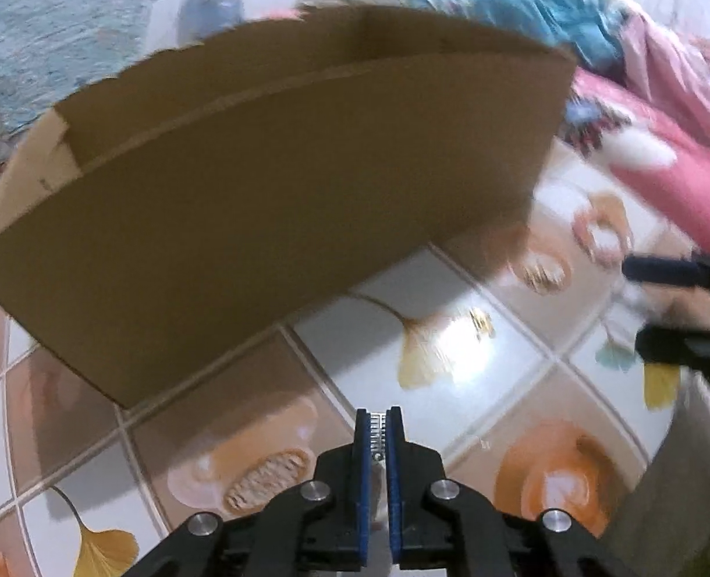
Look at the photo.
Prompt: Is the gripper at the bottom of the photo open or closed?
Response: Closed, or nearly so

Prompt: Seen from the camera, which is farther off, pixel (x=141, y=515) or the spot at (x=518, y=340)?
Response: The spot at (x=518, y=340).

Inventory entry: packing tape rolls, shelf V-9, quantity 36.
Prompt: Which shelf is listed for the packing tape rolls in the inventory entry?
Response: The packing tape rolls are listed on shelf V-9.

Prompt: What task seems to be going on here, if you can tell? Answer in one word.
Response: Unclear

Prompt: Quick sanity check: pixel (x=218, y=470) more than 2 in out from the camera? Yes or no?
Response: Yes.

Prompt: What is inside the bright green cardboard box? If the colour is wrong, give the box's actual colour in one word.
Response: Brown

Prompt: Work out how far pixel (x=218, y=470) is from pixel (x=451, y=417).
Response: Approx. 4.0 in.

